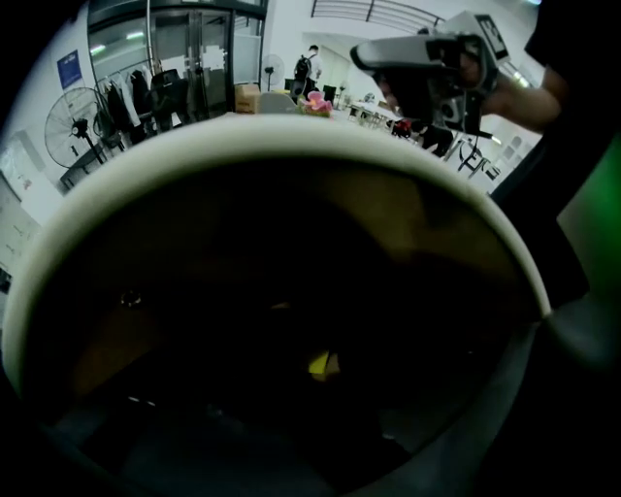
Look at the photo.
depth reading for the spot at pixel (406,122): 225 centimetres
